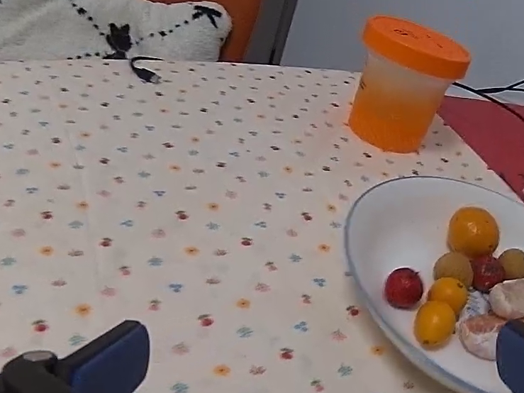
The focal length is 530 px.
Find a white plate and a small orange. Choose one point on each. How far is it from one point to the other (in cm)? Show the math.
White plate: pixel (399, 223), depth ~ 36.2 cm
Small orange: pixel (474, 233), depth ~ 35.7 cm
Gap in the image plane ~ 5.3 cm
Depth gap = 36.2 - 35.7 = 0.5 cm
Distance = sqrt(gap in the image plane**2 + depth gap**2) = sqrt(5.3**2 + 0.5**2) = 5.3 cm
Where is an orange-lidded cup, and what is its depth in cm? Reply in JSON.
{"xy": [410, 67], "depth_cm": 43.9}
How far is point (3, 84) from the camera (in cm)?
40.0
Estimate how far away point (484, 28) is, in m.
1.13
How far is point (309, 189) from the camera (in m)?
0.40
